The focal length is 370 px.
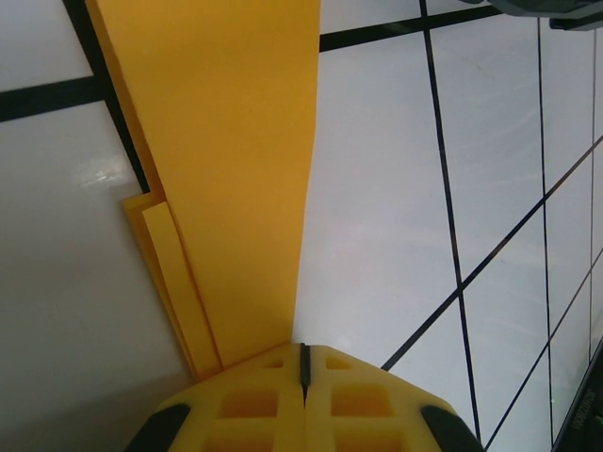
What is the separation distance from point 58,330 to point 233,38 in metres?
0.063

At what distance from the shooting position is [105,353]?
2.62 inches

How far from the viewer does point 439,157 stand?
13.2 cm

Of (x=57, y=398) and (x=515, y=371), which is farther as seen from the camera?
(x=515, y=371)

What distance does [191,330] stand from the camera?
2.98 inches

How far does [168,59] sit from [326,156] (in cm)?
4.4

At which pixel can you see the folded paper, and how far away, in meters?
(236, 169), 0.078 meters

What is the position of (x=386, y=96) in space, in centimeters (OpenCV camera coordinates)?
(2.6, -3.9, 10.9)

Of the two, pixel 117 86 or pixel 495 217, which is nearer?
pixel 117 86

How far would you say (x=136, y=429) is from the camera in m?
0.072

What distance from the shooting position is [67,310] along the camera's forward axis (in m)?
0.062

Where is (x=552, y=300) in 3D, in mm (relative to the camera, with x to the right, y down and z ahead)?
(163, 47, 238)

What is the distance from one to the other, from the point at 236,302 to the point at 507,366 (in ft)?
0.591

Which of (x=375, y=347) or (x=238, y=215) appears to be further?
(x=375, y=347)

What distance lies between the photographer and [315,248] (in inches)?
3.83

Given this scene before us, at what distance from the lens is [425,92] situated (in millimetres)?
122

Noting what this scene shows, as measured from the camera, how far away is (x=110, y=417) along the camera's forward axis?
0.224 ft
